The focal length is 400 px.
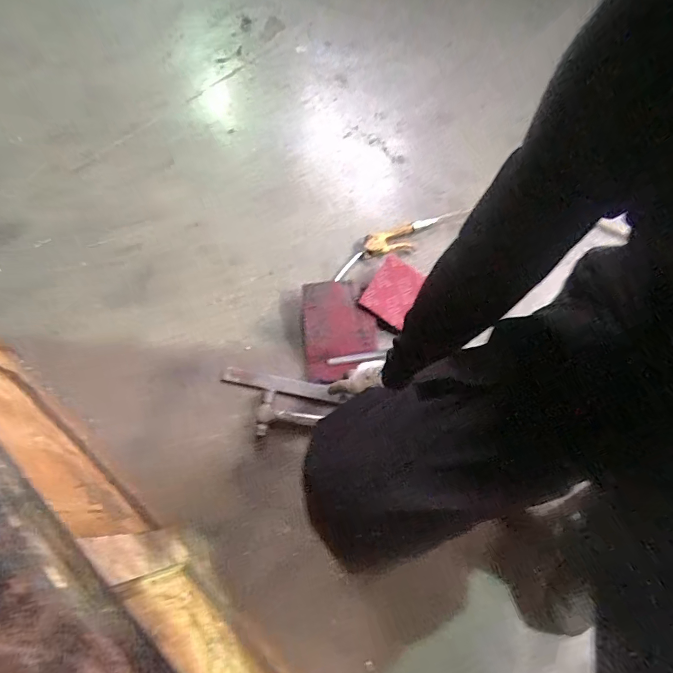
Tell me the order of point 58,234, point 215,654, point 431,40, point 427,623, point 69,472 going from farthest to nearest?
point 431,40 > point 58,234 > point 427,623 > point 69,472 > point 215,654

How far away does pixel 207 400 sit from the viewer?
31.35 inches

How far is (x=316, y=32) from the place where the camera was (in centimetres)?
105.5

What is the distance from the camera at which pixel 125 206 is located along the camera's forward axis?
97.4 cm

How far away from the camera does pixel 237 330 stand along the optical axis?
0.864 meters

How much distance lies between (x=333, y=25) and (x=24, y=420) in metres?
1.163

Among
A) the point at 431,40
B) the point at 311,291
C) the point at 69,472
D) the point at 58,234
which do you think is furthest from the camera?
the point at 431,40

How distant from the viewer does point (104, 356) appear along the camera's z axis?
0.835 meters

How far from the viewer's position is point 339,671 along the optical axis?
2.053 feet

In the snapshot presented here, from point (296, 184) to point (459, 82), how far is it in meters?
0.532

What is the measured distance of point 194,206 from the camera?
38.16 inches

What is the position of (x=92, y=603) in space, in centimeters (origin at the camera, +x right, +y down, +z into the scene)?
(-14.3, 15.7, 23.6)

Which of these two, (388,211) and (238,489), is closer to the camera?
(238,489)

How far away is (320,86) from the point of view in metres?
1.049

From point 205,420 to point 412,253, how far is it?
0.575 m

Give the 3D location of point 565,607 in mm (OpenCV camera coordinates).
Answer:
(372, 440, 651)

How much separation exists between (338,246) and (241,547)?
641 mm

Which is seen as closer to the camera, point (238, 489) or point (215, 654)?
point (215, 654)

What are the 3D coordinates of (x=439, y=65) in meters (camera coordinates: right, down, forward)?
(0.286, -0.755, 1.119)

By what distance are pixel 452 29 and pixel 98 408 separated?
1.398 m

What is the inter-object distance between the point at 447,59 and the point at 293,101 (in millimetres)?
490

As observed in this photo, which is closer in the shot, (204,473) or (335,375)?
(204,473)

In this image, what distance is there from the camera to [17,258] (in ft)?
3.064
